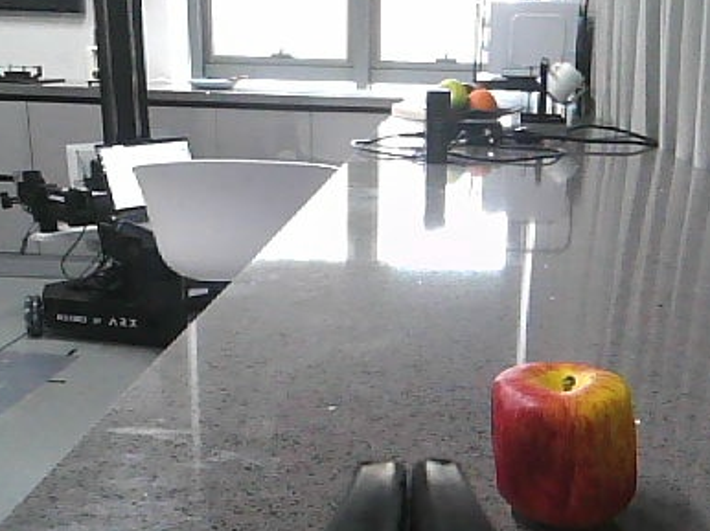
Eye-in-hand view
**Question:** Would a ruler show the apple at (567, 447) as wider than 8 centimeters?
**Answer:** No.

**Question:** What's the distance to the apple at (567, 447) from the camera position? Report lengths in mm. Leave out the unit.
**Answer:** 388

